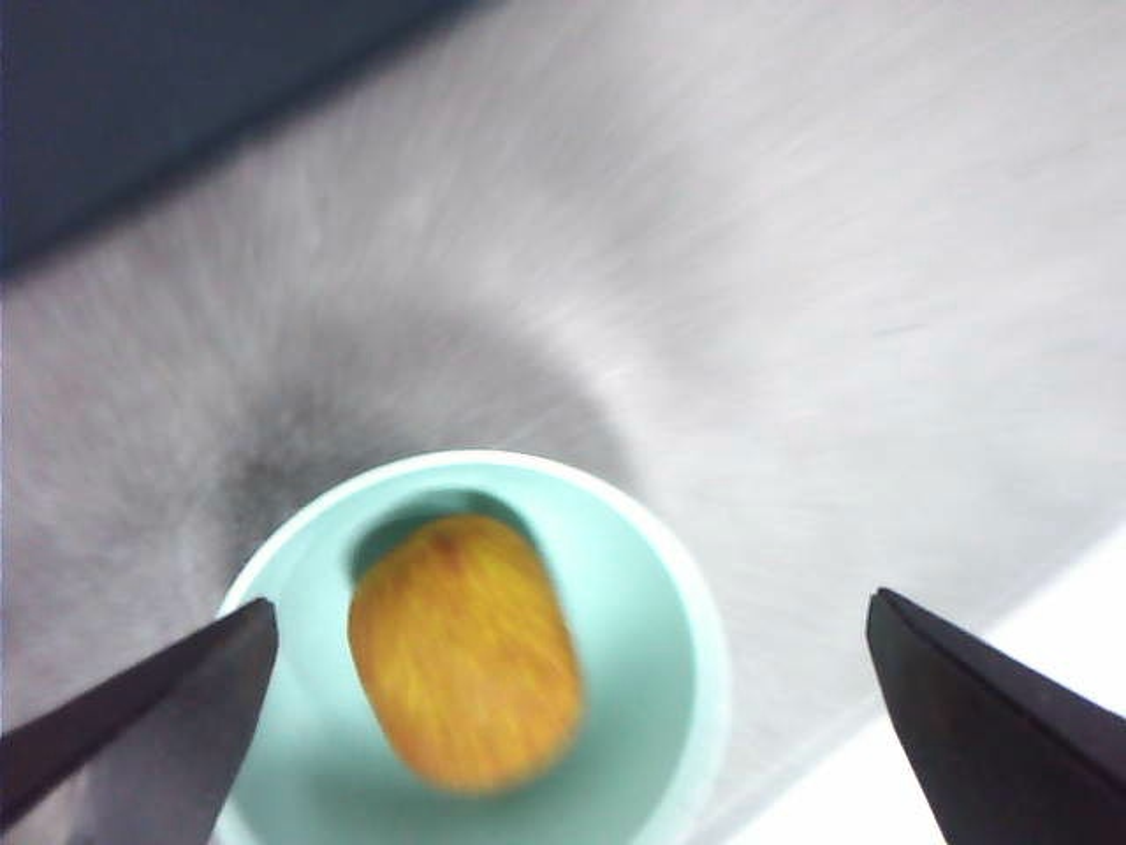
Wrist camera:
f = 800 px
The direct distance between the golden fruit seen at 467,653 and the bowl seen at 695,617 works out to 0.061 metres.
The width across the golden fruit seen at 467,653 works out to 0.055 metres.
